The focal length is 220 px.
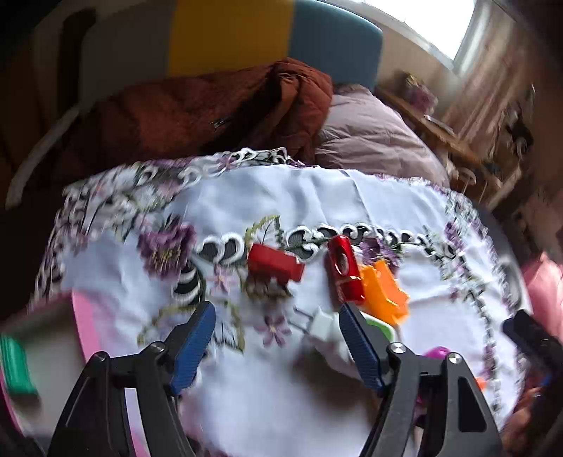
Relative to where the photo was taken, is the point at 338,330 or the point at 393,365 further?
the point at 338,330

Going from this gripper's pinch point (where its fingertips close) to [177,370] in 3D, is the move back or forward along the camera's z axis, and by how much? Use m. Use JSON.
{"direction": "back", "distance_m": 0.065}

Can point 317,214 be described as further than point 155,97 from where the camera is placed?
No

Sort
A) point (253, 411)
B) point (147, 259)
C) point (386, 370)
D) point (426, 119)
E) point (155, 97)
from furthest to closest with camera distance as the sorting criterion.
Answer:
point (426, 119) → point (155, 97) → point (147, 259) → point (253, 411) → point (386, 370)

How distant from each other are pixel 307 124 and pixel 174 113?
0.301m

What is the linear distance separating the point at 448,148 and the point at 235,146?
83.3 centimetres

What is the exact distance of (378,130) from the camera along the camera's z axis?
1.368 ft

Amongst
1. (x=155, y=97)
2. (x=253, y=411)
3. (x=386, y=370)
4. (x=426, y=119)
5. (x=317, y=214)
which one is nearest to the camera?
(x=386, y=370)

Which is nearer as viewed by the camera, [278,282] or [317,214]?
[278,282]

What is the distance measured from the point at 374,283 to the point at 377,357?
0.422 ft

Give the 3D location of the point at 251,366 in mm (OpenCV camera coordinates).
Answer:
(-20, 93, 148)

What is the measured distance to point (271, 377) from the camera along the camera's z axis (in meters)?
0.147

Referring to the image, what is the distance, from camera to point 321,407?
139mm

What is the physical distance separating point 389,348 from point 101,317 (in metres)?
0.212

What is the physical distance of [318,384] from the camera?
0.491 ft

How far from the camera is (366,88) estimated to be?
0.601m

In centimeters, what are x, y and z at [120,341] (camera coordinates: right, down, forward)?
(-13.1, 8.0, 13.3)

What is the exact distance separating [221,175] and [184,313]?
0.168 metres

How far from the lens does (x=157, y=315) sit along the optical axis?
0.515 ft

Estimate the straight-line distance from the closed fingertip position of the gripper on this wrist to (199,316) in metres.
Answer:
0.049

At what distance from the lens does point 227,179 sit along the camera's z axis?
0.812 feet

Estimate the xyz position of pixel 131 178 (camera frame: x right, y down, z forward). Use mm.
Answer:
(-173, -80, 207)

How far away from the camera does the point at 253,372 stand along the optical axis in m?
0.146

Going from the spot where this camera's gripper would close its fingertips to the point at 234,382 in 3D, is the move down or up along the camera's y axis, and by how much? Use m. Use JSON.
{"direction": "down", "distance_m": 0.068}

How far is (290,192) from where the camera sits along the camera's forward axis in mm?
256

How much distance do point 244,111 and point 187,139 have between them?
14.1 centimetres

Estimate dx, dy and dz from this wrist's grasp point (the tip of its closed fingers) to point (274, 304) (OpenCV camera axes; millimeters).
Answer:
(-2, 15, 50)
